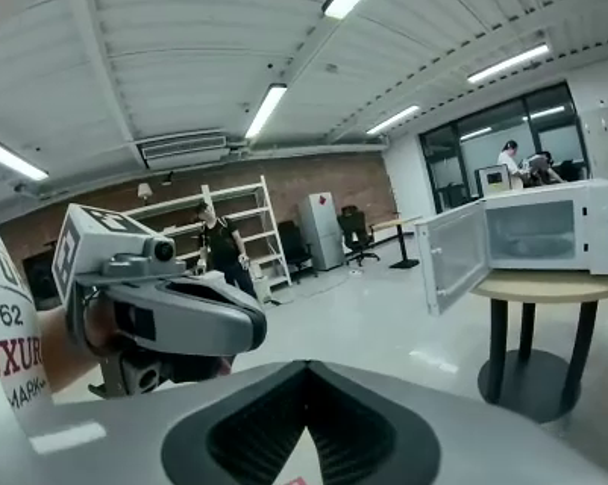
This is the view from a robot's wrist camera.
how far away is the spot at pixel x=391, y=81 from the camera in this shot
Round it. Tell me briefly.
Looks like 3.2m.
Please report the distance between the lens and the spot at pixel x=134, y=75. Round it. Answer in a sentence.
It's roughly 1.8m from the lens.
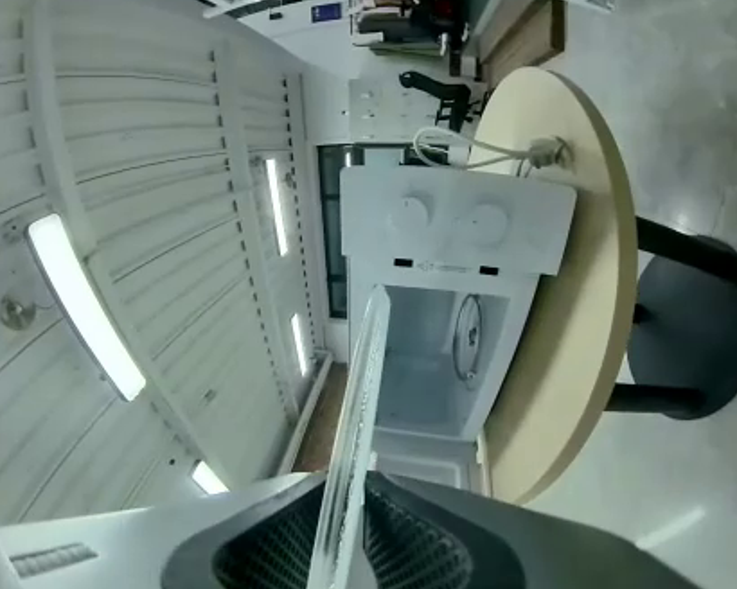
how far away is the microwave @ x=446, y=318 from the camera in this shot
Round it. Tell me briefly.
Looks like 0.7m.
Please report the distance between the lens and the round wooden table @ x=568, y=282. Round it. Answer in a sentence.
It's roughly 0.3m from the lens.
